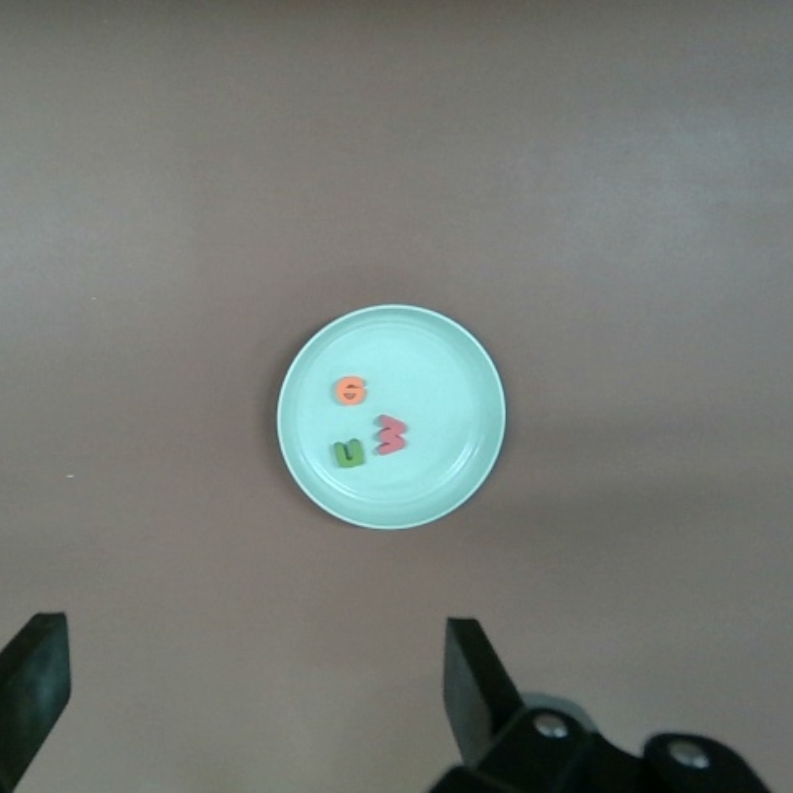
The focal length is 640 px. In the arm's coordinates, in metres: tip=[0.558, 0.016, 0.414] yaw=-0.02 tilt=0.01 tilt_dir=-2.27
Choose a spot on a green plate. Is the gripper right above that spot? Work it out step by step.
Green plate: at (408, 488)
Spot straight below the gripper: (290, 411)
Offset right in the image ≈ 0.106 m
Offset up in the image ≈ -0.074 m
Image right, in the arm's axes = (cos(yaw), sin(yaw)) = (cos(-0.02), sin(-0.02)) = (1.000, -0.020)
Image up, in the arm's axes = (-sin(yaw), cos(yaw)) = (0.020, 1.000)
Move = offset right · image right + offset up · image up = 0.106 · (1.000, -0.020) + (-0.074) · (0.020, 1.000) = (0.105, -0.076) m
Goal = tip + move = (0.558, 0.016) + (0.105, -0.076) = (0.663, -0.060) m
Length of the move = √(0.105² + (-0.076)²) = 0.130 m
Lined up (within 0.02 m)? 0.130 ≥ 0.02, so no
